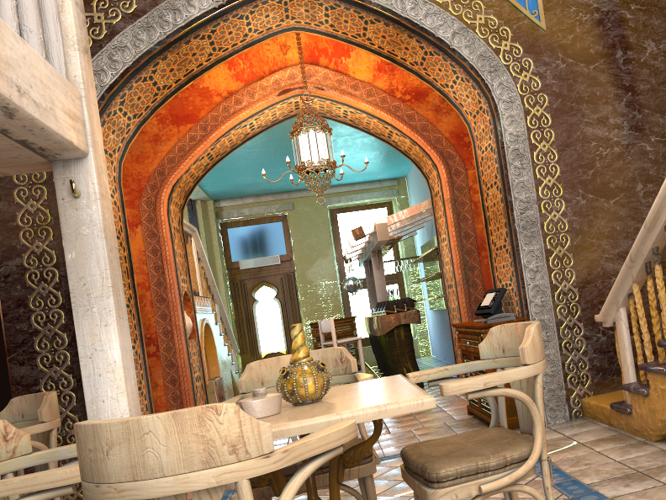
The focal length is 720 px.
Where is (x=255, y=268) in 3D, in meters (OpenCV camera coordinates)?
(-1.74, 0.44, 17.80)

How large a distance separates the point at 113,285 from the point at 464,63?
3888 mm

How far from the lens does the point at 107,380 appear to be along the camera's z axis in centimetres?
438

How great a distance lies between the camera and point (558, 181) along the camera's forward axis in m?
6.68

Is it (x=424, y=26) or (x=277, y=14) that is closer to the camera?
(x=424, y=26)

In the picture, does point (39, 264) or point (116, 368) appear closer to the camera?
point (116, 368)

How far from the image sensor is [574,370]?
6508 millimetres

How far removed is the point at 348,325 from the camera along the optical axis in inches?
665

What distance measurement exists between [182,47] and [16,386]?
3200 mm

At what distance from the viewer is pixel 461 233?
32.3ft

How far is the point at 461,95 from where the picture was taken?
7.44m

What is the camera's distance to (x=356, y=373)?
414cm

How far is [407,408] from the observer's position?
8.48 ft

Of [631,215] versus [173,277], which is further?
[173,277]

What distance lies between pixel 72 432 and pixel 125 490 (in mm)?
4740

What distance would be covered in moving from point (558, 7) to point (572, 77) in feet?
2.28

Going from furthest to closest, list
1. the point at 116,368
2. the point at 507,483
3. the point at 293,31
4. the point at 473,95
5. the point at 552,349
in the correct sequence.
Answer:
the point at 293,31 > the point at 473,95 > the point at 552,349 > the point at 116,368 > the point at 507,483

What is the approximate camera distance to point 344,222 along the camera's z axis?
58.4 feet

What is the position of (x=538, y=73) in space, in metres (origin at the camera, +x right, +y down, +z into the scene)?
(1.95, -1.72, 6.78)

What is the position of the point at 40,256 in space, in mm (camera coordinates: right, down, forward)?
(-2319, 64, 6572)

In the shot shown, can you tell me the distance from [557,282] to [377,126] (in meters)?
4.68

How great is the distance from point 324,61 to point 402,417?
477 centimetres

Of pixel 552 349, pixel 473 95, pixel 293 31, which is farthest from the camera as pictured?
pixel 293 31
